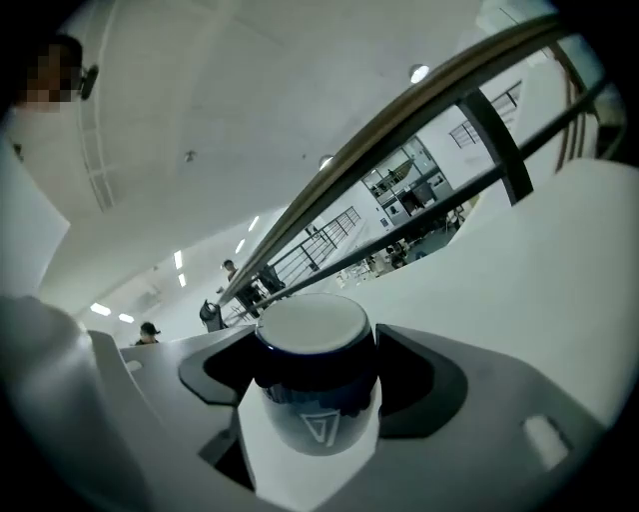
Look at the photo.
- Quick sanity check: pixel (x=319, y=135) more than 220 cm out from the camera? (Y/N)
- Y
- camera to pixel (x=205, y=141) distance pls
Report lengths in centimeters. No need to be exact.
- 188 cm, roughly.
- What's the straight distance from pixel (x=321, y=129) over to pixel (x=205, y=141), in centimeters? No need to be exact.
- Around 300 cm, point to point.
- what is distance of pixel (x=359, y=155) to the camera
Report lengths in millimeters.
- Approximately 288 mm.
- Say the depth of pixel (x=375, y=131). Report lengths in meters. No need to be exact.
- Roughly 0.25 m from the viewpoint.
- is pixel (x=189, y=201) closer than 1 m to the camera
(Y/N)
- N
